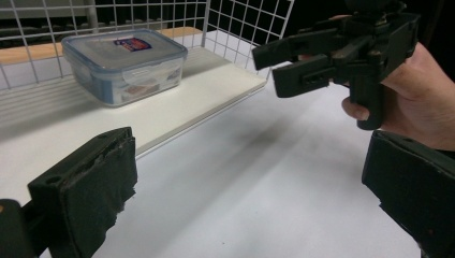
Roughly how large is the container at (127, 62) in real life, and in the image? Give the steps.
True span ≈ 12.5 cm
Edges: (73, 73), (183, 62)
Apparent span = √((183 - 73)² + (73 - 62)²) = 111 px
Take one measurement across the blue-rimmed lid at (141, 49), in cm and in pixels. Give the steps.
True span ≈ 12.2 cm
Edges: (76, 56), (180, 45)
Apparent span = √((180 - 76)² + (56 - 45)²) = 105 px
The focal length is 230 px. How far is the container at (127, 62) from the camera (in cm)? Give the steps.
Depth = focal length · true span / apparent span = 230 · 12.5 / 111 = 25.9 cm
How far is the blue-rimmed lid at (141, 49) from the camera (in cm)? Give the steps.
Depth = focal length · true span / apparent span = 230 · 12.2 / 105 = 26.7 cm
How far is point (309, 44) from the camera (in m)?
0.234
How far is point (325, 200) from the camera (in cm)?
24.0
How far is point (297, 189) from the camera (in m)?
0.244
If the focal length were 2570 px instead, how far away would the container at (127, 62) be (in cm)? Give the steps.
Depth = focal length · true span / apparent span = 2570 · 12.5 / 111 = 289.4 cm
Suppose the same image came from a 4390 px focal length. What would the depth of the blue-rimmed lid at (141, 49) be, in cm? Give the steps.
Depth = focal length · true span / apparent span = 4390 · 12.2 / 105 = 510.1 cm
